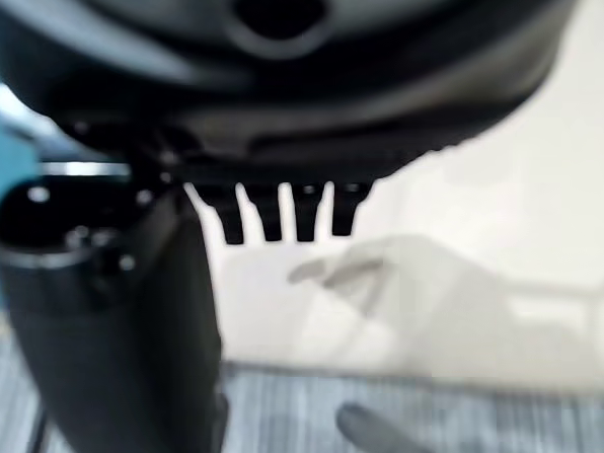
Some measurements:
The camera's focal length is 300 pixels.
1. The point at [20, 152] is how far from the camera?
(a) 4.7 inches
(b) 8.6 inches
b
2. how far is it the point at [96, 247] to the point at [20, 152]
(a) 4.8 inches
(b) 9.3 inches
b
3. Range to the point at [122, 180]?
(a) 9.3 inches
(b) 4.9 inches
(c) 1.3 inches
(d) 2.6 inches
d
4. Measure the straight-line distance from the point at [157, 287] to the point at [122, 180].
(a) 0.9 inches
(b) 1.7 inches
a
